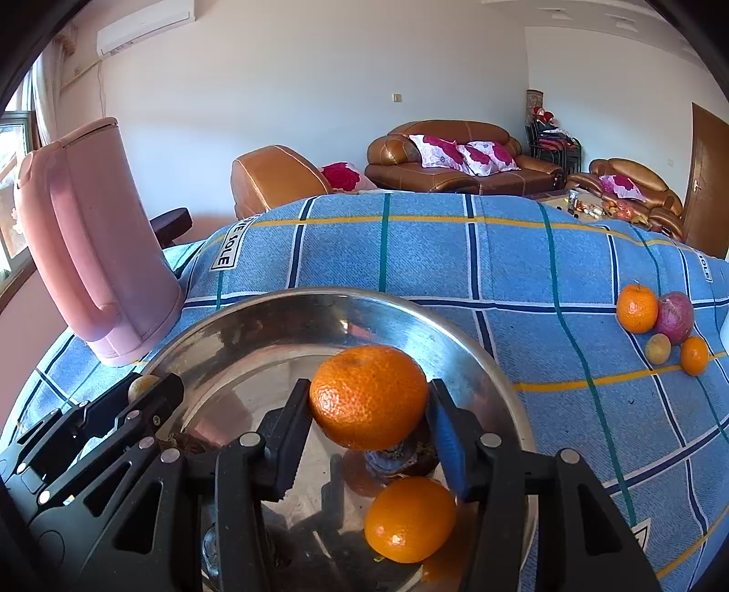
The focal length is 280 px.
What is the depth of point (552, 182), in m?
2.327
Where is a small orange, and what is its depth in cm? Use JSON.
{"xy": [411, 518], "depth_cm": 8.5}
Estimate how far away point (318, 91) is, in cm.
174.0
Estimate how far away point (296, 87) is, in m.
1.640
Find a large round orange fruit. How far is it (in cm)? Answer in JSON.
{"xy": [368, 395], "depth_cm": 9.1}
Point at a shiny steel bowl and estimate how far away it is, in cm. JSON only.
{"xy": [239, 364], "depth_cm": 18.4}
